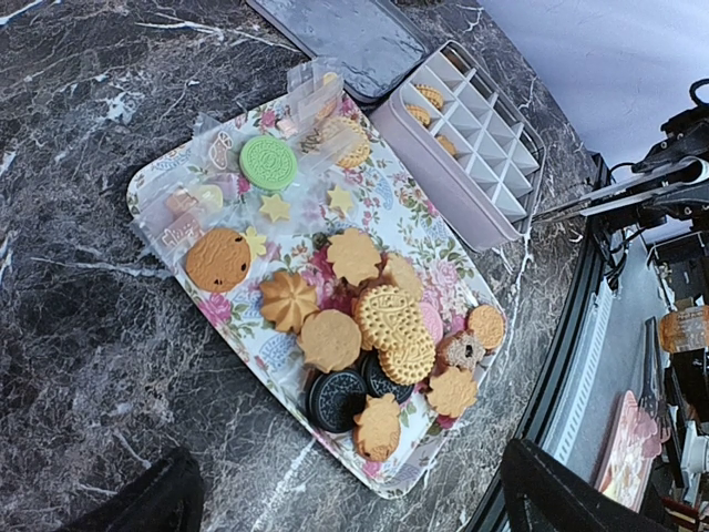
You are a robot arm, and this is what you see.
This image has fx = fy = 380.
Suppose someone nudged the sprinkled cookie at x=217, y=265 closer to the gripper. In the camera's view, would it shift left or right?
right
To drag the gridded compartment box at x=501, y=154 away from the centre of the photo, which way should it be pulled, left or right?
right
